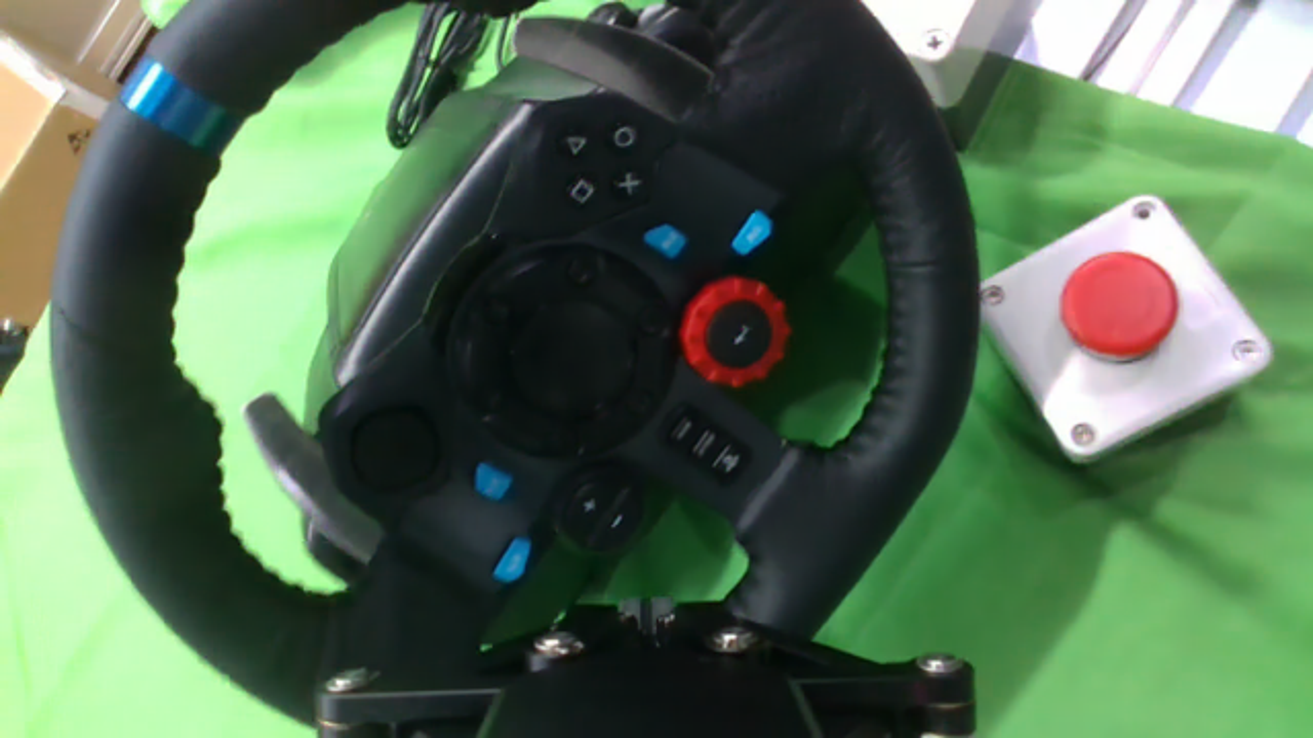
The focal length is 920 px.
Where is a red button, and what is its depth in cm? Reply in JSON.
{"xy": [1119, 296], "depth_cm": 29.9}
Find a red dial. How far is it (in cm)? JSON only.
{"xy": [735, 331], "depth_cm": 30.2}
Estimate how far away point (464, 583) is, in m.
0.302
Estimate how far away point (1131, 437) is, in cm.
32.4
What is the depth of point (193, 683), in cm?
52.8
